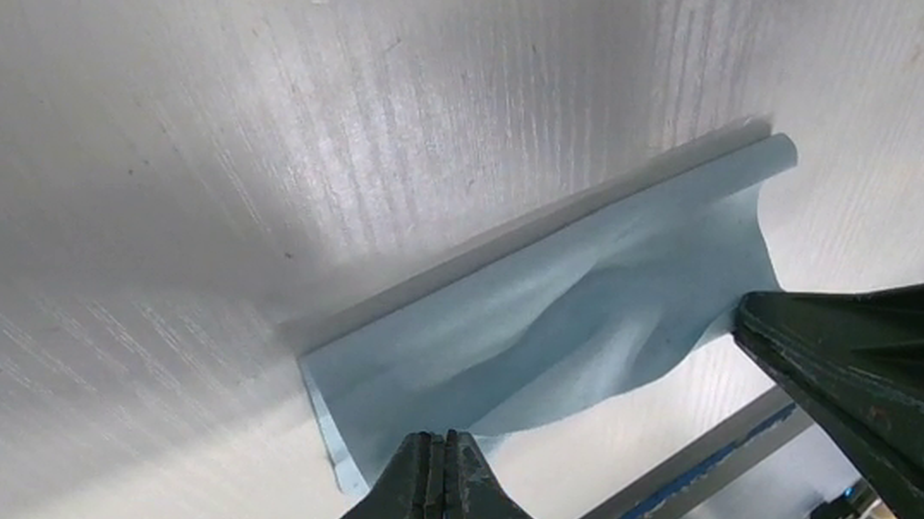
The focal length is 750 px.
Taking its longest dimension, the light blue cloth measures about 5 inches.
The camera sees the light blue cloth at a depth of 7 inches.
